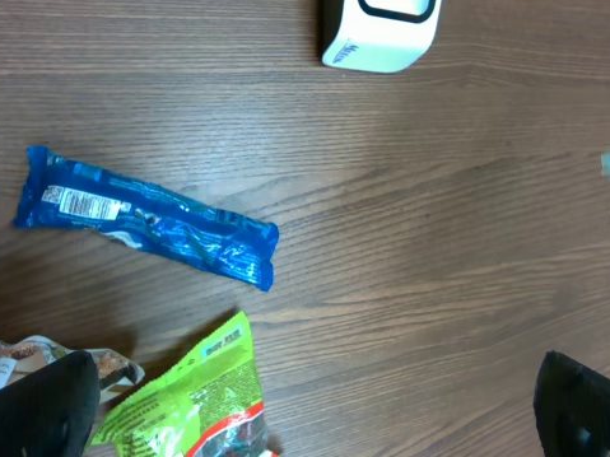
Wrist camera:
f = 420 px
Prompt: Project the fingertip-to-blue packet located at 80,196 vector onto the approach axis: how long is it?
Response: 195 mm

Prompt: Tell me whether the blue packet located at 80,196 sits left of the fingers. Return a boolean.
Response: True

